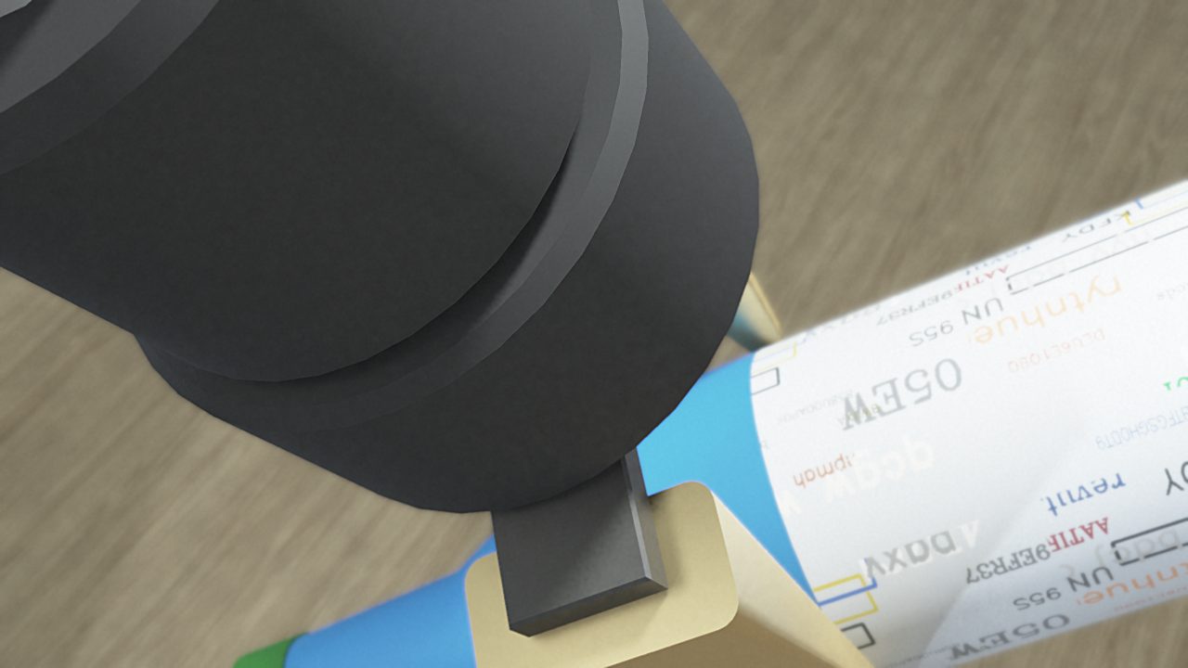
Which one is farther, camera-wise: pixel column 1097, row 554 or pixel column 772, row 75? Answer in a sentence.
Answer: Between pixel column 1097, row 554 and pixel column 772, row 75, the greater distance from the camera belongs to pixel column 772, row 75.
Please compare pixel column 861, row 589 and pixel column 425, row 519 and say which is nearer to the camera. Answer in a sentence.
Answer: Between pixel column 861, row 589 and pixel column 425, row 519, the one that comes first in depth is pixel column 861, row 589.
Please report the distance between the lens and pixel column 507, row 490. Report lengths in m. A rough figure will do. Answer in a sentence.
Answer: The distance between the lens and pixel column 507, row 490 is 0.17 meters.
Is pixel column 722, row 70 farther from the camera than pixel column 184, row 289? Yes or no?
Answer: yes
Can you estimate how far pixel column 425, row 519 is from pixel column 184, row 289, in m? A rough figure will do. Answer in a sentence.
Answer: The distance from pixel column 184, row 289 to pixel column 425, row 519 is 1.62 meters.
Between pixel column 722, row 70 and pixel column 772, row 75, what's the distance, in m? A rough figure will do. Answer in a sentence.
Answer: The actual distance between pixel column 722, row 70 and pixel column 772, row 75 is close to 0.08 meters.
